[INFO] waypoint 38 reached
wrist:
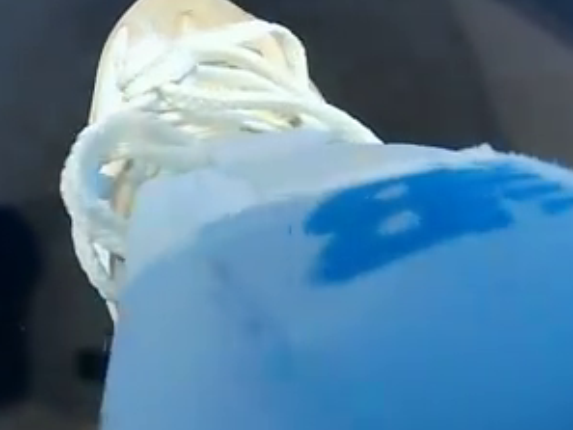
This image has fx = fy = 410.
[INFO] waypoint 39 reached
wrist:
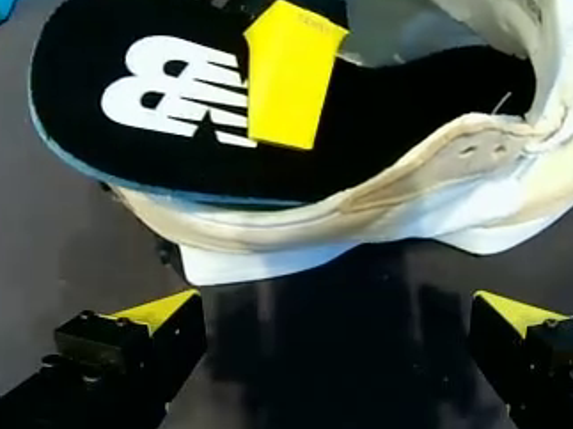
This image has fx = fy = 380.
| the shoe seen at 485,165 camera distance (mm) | 100 |
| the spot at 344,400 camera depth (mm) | 175 |
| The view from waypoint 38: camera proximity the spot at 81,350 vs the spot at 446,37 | spot at 81,350 |
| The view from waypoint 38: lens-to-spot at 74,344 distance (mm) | 176 |
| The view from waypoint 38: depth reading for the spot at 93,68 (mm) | 196 |
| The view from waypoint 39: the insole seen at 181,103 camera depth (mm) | 92 |
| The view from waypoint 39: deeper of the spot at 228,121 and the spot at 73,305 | spot at 73,305 |
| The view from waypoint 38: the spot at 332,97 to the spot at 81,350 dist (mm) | 180 |
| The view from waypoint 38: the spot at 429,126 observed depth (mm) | 203 |
